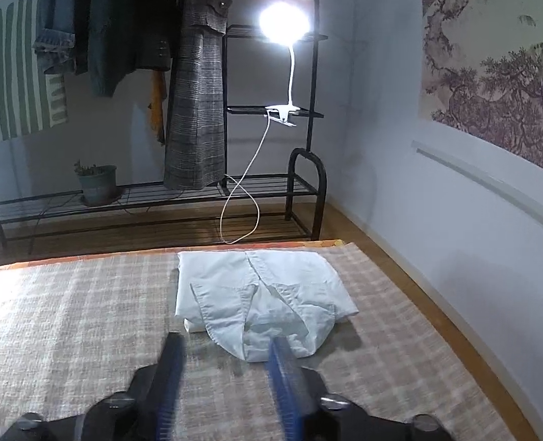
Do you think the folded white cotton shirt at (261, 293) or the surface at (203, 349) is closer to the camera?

surface at (203, 349)

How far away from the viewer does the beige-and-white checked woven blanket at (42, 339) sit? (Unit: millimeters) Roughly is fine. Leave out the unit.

328

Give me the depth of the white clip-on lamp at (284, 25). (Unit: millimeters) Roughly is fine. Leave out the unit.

773

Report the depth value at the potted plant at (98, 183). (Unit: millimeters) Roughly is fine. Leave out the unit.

989

